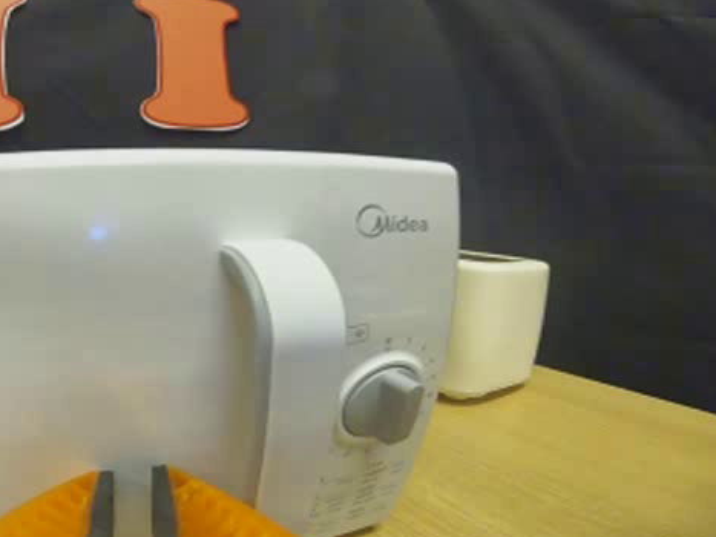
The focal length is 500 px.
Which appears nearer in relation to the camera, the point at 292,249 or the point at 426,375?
the point at 292,249

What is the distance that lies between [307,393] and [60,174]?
100 millimetres

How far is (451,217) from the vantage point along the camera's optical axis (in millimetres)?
194

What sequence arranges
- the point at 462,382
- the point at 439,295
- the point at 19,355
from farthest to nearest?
1. the point at 462,382
2. the point at 439,295
3. the point at 19,355

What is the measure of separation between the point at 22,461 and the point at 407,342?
5.75 inches

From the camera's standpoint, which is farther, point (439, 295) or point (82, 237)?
point (439, 295)

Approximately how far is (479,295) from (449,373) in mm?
79

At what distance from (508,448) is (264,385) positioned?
0.271 metres

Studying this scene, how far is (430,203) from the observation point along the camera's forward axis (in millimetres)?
186

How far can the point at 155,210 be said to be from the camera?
0.125 meters

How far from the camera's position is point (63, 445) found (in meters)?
0.119

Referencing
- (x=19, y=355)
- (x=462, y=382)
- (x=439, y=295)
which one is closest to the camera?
(x=19, y=355)

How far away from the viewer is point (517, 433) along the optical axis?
0.361 m

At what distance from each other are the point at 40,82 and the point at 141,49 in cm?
15.5

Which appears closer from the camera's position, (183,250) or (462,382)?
(183,250)

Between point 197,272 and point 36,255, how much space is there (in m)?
0.047

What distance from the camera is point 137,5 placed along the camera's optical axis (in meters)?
0.566

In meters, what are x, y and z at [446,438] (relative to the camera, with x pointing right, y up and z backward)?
(0.078, -0.137, -0.350)

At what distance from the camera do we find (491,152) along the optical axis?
735mm

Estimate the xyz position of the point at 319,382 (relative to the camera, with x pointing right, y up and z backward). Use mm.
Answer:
(-10, -38, -143)

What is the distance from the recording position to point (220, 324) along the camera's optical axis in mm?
142

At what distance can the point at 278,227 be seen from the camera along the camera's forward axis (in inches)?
5.87

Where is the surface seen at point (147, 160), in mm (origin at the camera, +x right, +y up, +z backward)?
(-56, 35, -123)
